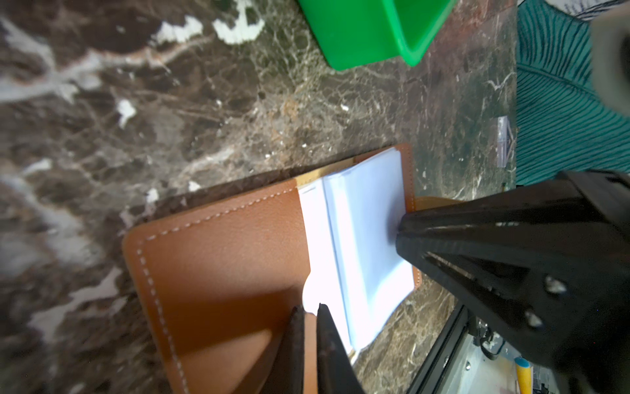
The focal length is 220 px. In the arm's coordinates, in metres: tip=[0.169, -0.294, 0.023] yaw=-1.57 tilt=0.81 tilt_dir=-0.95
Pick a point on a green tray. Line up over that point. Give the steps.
Green tray: at (368, 30)
Where the gripper would land: (290, 306)
Error right in the image ~ 0.012 m
Error up in the image ~ 0.107 m
Image right, in the arm's axes = (cos(yaw), sin(yaw)) = (cos(-1.57), sin(-1.57)) = (0.001, -1.000)
Image up, in the arm's axes = (-sin(yaw), cos(yaw)) = (1.000, 0.001)
Move = error right * image right + error up * image up = 0.012 * (0.001, -1.000) + 0.107 * (1.000, 0.001) = (0.107, -0.012) m
New position = tip + move = (0.169, -0.294) + (0.107, -0.012) = (0.276, -0.306) m
Length of the move = sqrt(0.107**2 + (-0.012)**2) = 0.108 m
Lined up before the move (within 0.02 m)? 0.108 >= 0.02, so no
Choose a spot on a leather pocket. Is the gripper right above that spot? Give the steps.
Leather pocket: at (221, 255)
Where the gripper would land: (290, 306)
Error right in the image ~ -0.033 m
Error up in the image ~ 0.030 m
Image right, in the arm's axes = (cos(yaw), sin(yaw)) = (cos(-1.57), sin(-1.57)) = (0.001, -1.000)
Image up, in the arm's axes = (-sin(yaw), cos(yaw)) = (1.000, 0.001)
Move = error right * image right + error up * image up = -0.033 * (0.001, -1.000) + 0.030 * (1.000, 0.001) = (0.030, 0.033) m
New position = tip + move = (0.169, -0.294) + (0.030, 0.033) = (0.199, -0.261) m
Length of the move = sqrt(0.030**2 + 0.033**2) = 0.045 m
Lined up (within 0.02 m)? 0.045 >= 0.02, so no
